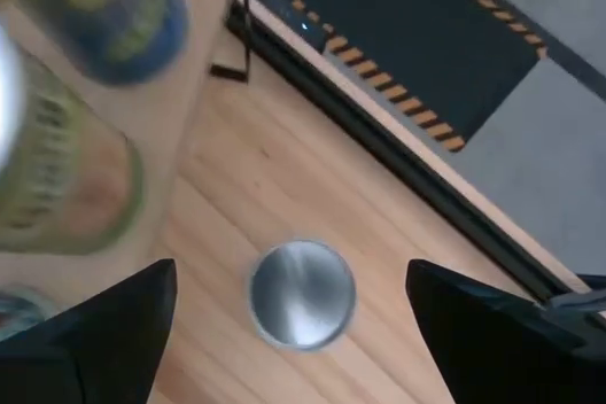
- Which way is the can at (21,171) from the fingertips, left or right, and how far?
[A] left by 7.2 cm
[B] right by 7.2 cm
- [A]
- by how far is the can at (21,171) above or below the gripper axis in the wrist cam image
[A] down by 3.2 cm
[B] up by 3.2 cm
- [B]
- Find the distance between the can at (21,171) and the camera.
[A] 9.3 cm
[B] 3.9 cm
[C] 6.0 cm
[D] 2.5 cm
- [A]
